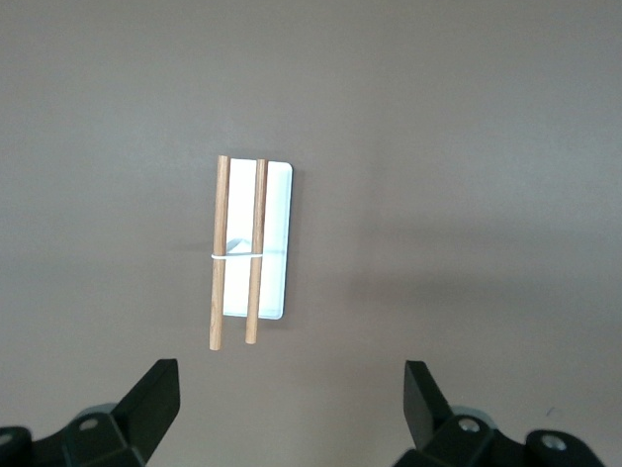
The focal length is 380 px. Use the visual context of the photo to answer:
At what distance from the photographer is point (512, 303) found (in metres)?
0.59

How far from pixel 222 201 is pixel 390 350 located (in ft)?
1.17

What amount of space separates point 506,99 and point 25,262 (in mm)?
782

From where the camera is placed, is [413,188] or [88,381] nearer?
[413,188]

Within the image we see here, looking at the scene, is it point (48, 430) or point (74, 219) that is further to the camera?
point (48, 430)

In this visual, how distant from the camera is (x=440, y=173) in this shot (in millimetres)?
573

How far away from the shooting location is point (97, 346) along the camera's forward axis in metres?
0.62

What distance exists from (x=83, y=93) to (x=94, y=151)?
0.09 metres

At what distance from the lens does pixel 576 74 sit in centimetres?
55.1

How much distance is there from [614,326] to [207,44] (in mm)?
760

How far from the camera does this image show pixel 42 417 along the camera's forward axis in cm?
63.7

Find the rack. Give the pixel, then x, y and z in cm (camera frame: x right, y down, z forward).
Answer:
(275, 245), at (-5.4, 1.9, 58.0)

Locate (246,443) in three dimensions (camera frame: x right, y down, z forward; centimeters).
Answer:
(-10.7, 35.1, 63.3)

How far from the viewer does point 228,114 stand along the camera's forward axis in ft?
1.88

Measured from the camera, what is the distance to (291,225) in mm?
588

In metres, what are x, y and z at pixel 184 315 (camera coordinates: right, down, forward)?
(-0.202, 0.130, 0.610)

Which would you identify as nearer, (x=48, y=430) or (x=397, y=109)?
(x=397, y=109)

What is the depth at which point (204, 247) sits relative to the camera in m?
0.60
